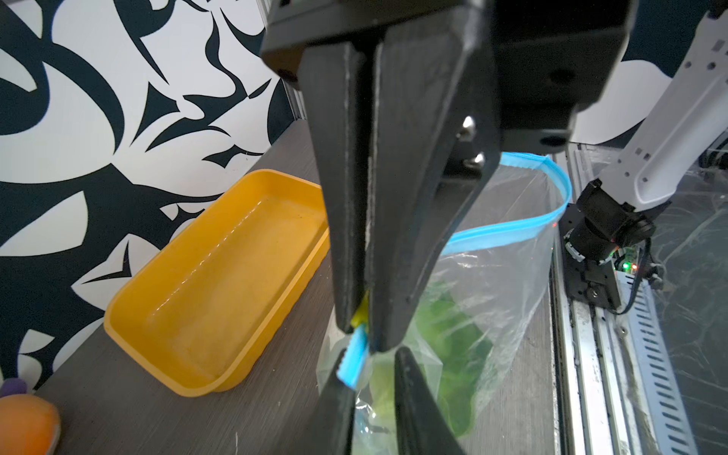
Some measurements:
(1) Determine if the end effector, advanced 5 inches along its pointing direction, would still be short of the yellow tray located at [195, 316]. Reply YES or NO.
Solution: YES
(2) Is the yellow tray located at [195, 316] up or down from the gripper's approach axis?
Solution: down
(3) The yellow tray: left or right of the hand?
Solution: left
